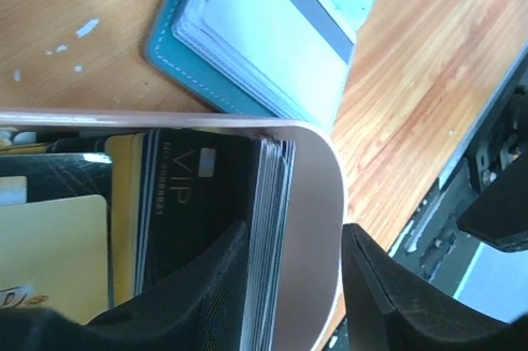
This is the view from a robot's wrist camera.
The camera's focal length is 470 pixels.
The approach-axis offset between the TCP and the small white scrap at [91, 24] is five centimetres.
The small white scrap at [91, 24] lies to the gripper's left.
